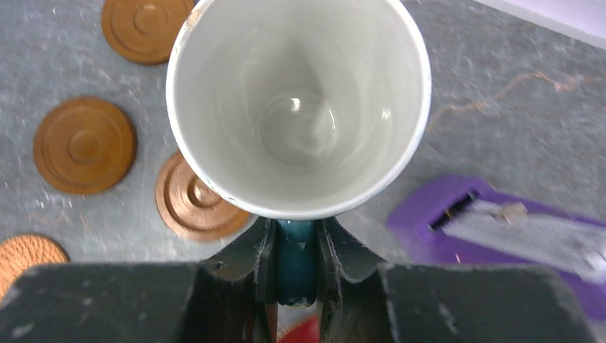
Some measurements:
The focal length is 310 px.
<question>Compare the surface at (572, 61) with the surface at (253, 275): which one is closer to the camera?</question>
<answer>The surface at (253, 275).</answer>
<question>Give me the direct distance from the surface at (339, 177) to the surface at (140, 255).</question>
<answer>0.305 meters.</answer>
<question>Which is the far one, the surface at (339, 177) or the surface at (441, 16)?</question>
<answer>The surface at (441, 16).</answer>
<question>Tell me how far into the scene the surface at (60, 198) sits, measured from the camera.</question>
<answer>0.343 meters.</answer>
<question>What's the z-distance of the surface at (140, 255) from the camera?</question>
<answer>0.337 meters.</answer>
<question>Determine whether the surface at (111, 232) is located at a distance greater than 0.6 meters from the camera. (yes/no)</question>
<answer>No.</answer>
